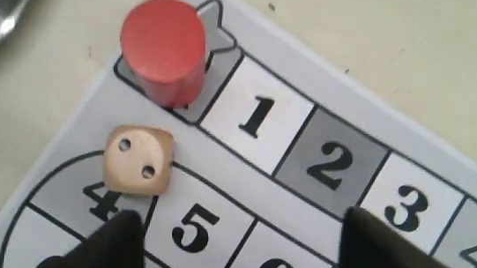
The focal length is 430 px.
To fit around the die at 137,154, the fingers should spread 0.030 meters.
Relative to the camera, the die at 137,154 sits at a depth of 0.194 meters.
